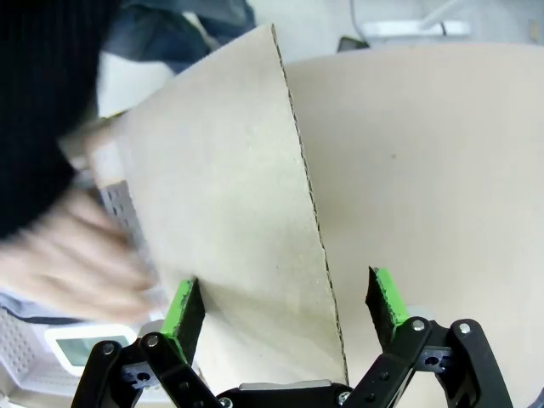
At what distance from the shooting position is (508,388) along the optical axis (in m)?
0.32

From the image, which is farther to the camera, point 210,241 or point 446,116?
point 446,116

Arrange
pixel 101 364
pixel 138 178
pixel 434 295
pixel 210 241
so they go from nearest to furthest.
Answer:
pixel 101 364 → pixel 210 241 → pixel 138 178 → pixel 434 295

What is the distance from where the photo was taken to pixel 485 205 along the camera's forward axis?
25.4cm

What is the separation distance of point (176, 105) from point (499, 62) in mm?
298

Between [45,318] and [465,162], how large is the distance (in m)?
0.53

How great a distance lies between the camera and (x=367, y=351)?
0.30 m

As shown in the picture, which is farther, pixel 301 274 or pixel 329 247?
pixel 329 247

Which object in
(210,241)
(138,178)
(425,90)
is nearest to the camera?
(210,241)

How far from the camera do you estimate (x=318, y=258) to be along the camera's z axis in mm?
100

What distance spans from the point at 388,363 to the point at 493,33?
1651mm

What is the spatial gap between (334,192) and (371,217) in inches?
1.62

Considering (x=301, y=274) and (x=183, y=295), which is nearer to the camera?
(x=301, y=274)

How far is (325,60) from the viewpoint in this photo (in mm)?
235

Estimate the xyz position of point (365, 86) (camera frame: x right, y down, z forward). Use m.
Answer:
(0.077, -0.104, 0.237)

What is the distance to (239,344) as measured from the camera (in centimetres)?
14.3

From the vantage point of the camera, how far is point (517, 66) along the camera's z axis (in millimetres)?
216

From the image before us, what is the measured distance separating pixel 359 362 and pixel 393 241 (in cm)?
14.6

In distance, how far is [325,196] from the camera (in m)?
0.26

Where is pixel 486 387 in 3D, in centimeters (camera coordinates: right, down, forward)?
(5.9, 4.9, 6.1)

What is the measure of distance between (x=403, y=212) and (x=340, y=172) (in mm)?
70

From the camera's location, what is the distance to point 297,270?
0.349 ft

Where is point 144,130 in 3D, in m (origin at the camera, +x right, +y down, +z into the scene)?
(-0.060, -0.037, 0.132)
